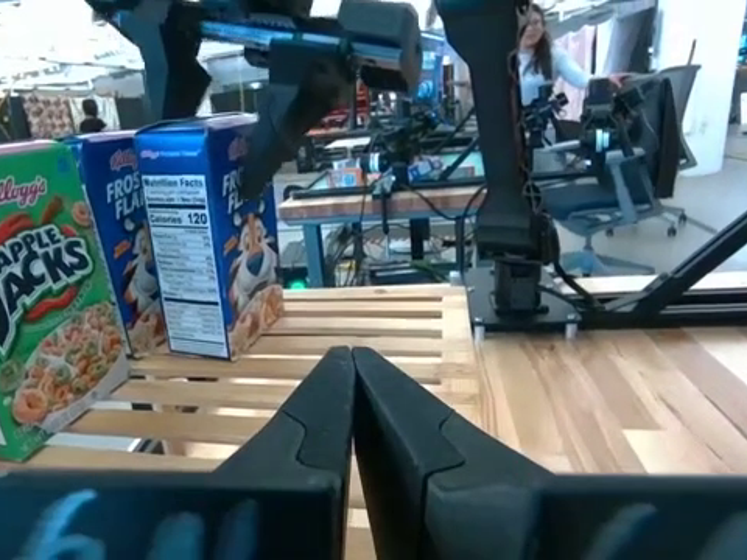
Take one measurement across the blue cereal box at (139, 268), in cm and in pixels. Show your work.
Actual span ≈ 11.9 cm
Edges: (100, 134), (161, 342)
Apparent span = √((161 − 100)² + (342 − 134)²) = 217 px
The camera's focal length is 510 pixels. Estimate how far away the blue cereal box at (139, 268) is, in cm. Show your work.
Depth = focal length × actual span / apparent span = 510 × 11.9 / 217 = 28.0 cm
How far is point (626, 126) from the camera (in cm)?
157.5
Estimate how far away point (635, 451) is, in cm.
41.0
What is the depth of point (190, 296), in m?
0.260
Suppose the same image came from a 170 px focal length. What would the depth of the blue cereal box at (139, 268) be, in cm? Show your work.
Depth = focal length × actual span / apparent span = 170 × 11.9 / 217 = 9.3 cm
